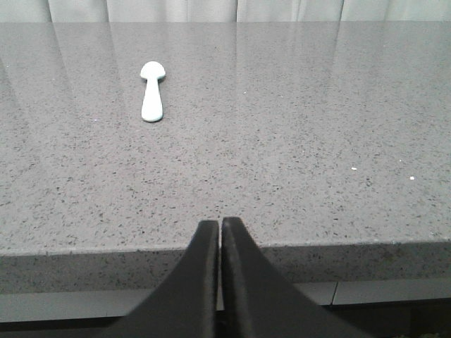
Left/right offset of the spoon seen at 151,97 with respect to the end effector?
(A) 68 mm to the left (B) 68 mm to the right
A
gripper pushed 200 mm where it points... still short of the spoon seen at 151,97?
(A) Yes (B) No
A
